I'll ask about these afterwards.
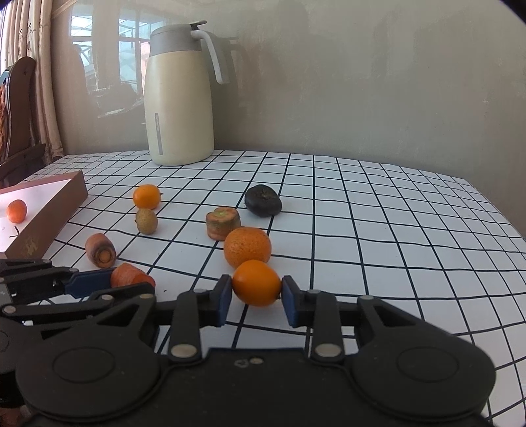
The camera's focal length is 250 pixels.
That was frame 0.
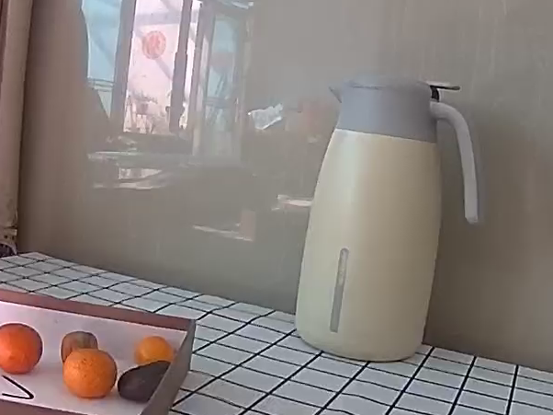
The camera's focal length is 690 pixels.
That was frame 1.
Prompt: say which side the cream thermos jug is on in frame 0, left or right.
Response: left

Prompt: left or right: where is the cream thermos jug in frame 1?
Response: right

